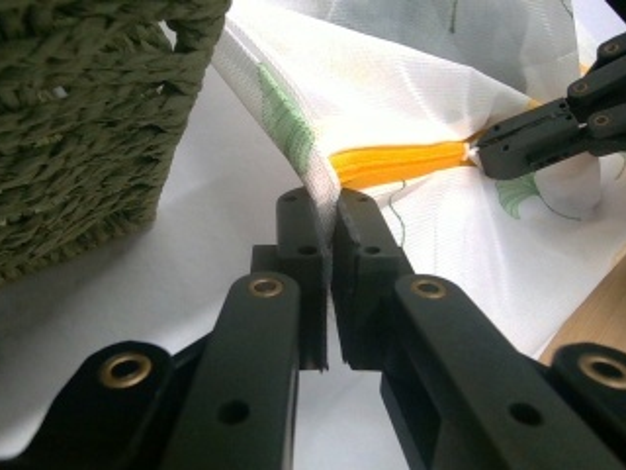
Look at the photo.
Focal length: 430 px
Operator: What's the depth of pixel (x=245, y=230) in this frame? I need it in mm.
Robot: 143
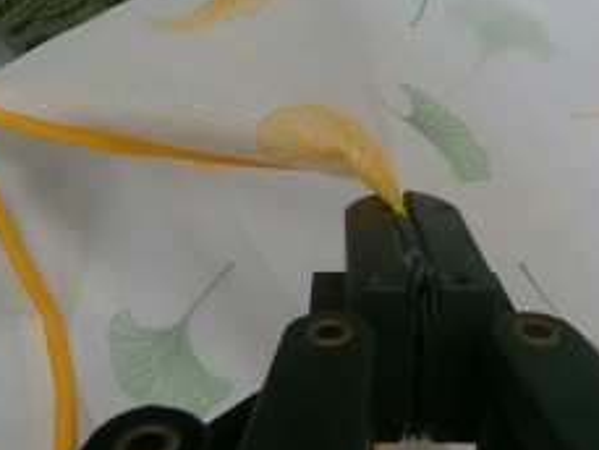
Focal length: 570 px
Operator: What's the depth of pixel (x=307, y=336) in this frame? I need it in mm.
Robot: 75
